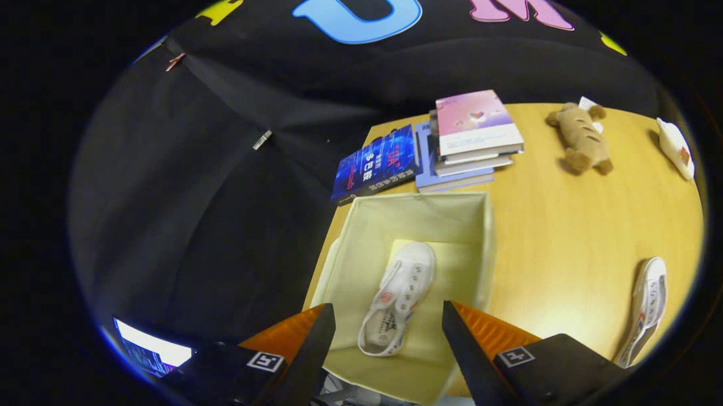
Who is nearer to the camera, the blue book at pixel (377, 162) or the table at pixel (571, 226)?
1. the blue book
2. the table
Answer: 2. the table
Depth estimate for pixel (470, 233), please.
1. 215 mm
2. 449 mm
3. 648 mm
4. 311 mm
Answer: 4. 311 mm
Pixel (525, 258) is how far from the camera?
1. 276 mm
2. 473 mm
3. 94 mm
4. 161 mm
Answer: 1. 276 mm
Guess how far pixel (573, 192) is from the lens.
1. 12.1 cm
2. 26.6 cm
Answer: 2. 26.6 cm
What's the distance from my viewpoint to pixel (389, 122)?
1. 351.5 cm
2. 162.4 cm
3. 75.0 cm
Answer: 3. 75.0 cm
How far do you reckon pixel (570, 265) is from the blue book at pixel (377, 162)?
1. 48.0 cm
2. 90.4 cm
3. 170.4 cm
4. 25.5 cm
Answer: 1. 48.0 cm
